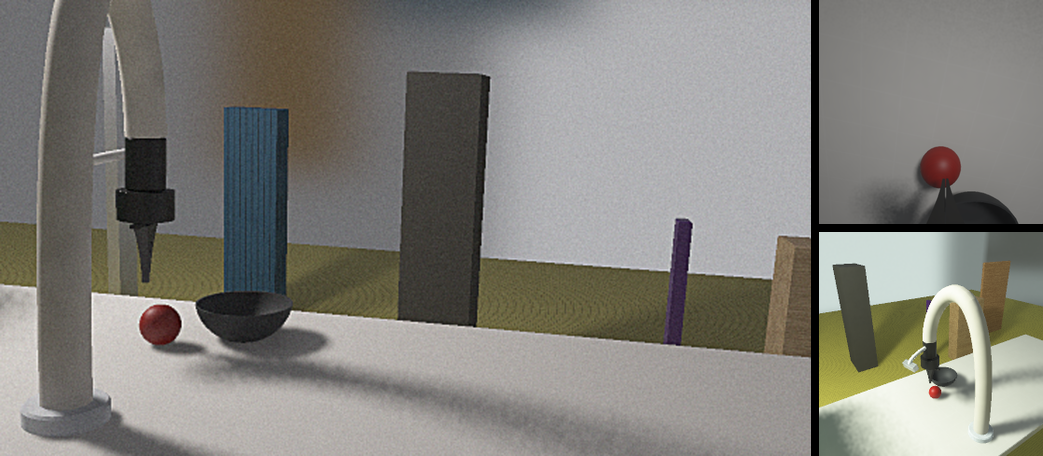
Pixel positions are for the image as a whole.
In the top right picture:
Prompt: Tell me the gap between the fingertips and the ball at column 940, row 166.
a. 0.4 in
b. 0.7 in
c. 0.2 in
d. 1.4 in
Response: d. 1.4 in

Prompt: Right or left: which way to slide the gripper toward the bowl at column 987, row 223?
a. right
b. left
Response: a. right

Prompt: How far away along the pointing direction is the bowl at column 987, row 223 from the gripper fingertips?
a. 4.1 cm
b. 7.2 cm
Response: b. 7.2 cm

